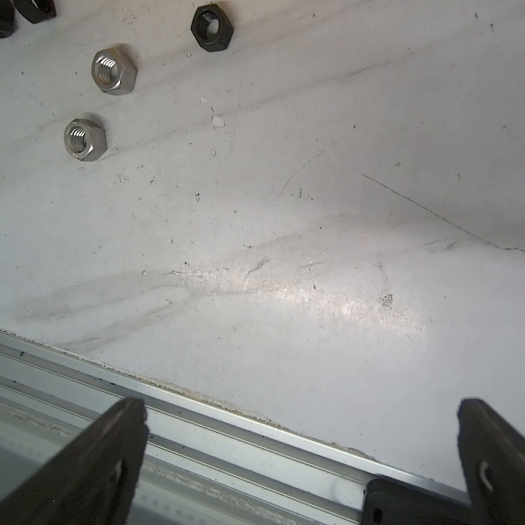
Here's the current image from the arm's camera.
After a left-right flip of the image, is the silver-grey nut @ [112, 68] to the right or left of the black nut @ [209, 14]?
Right.
If the silver-grey nut @ [112, 68] were slid straight up to the top edge of the photo, would it still be in the right half?
No.
